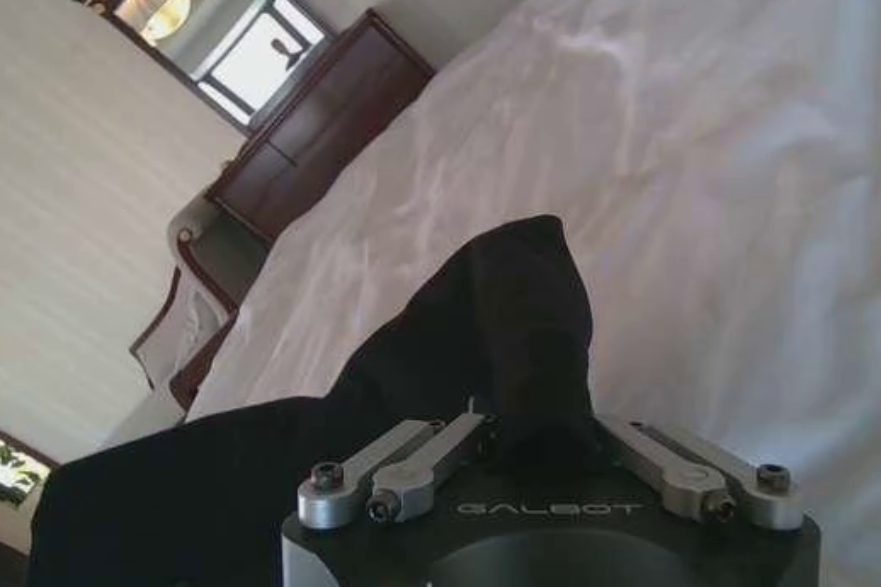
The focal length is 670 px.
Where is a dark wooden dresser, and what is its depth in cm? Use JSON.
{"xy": [371, 75], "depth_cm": 297.4}
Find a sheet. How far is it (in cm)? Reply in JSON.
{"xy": [767, 92], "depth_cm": 39.1}
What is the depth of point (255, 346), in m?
1.017
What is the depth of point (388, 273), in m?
0.719
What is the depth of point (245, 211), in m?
3.123
